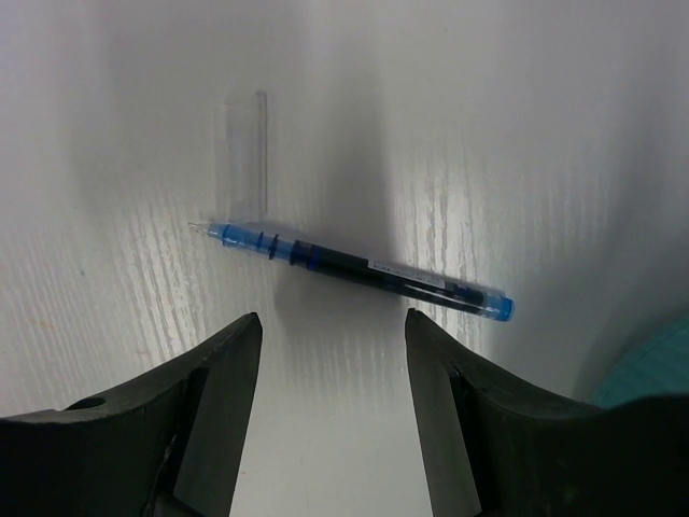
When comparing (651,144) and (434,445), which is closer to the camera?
(434,445)

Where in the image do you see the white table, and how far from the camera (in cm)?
(517,119), 14.8 cm

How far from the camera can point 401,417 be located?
0.588 ft

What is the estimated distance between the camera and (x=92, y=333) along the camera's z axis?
6.63 inches

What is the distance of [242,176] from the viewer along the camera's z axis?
15.2cm

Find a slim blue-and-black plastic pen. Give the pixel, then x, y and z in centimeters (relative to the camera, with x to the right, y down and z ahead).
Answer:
[355,273], at (0.3, 0.4, 15.6)

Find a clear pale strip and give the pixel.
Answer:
[258,151]

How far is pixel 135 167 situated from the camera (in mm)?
151

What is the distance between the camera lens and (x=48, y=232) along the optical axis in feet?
0.516

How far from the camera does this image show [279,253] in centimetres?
15.4

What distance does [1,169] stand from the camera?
15.1 centimetres

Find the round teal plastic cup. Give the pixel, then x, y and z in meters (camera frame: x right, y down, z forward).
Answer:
[659, 365], at (0.104, 0.035, 0.140)

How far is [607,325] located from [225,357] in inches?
5.85

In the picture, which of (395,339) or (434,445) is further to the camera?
(395,339)

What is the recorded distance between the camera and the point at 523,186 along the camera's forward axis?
15.4 centimetres

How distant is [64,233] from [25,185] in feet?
0.068

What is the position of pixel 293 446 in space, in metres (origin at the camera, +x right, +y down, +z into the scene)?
(-0.023, 0.080, 0.183)

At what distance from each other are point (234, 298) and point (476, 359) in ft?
0.328

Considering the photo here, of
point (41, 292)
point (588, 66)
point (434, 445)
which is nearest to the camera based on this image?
point (434, 445)

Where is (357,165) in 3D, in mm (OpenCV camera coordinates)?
(4, -34, 151)
